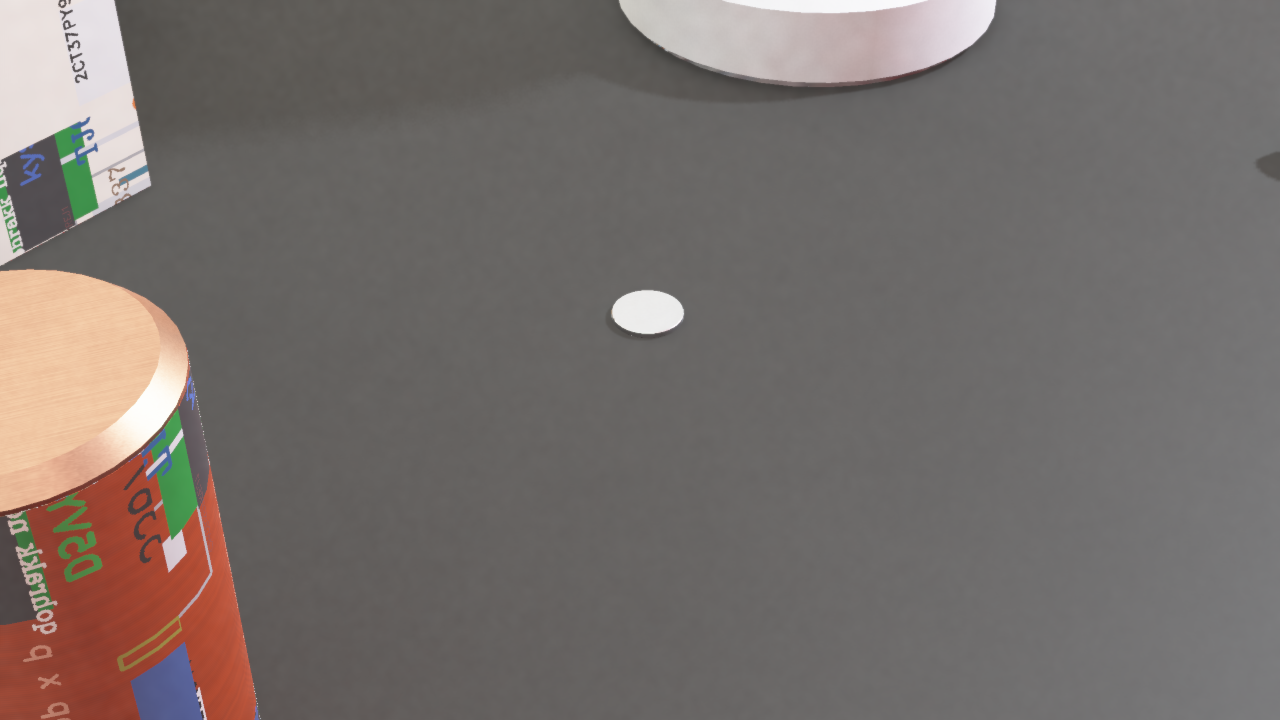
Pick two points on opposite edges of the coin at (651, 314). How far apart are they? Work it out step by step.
Physical span ~ 2.1 cm
Edges: (612, 314), (683, 314)
Span in pixels = 683 - 612 = 71 px
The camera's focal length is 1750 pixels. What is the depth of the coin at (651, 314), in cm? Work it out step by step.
Distance from the camera = focal length * physical span / span in pixels = 1750 * 2.1 / 71 = 51.8 cm
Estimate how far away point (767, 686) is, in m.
0.40
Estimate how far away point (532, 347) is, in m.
0.50
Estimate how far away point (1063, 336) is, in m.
0.51
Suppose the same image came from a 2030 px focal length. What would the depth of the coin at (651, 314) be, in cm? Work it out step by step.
Distance from the camera = focal length * physical span / span in pixels = 2030 * 2.1 / 71 = 60.0 cm
